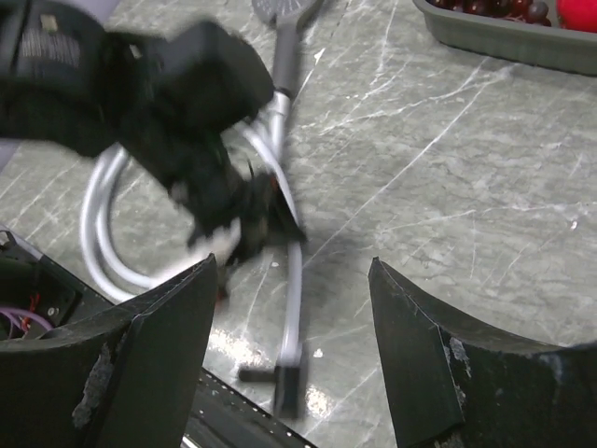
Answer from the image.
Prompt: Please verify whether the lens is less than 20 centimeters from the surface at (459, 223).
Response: No.

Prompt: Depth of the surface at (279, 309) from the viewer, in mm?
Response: Roughly 392 millimeters.

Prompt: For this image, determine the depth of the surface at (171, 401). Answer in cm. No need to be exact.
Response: Roughly 10 centimeters.

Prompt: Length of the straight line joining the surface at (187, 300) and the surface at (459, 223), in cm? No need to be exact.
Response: Roughly 32 centimeters.

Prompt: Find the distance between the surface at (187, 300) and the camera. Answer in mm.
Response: Roughly 111 millimeters.

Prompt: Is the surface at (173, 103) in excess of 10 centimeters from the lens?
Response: Yes.

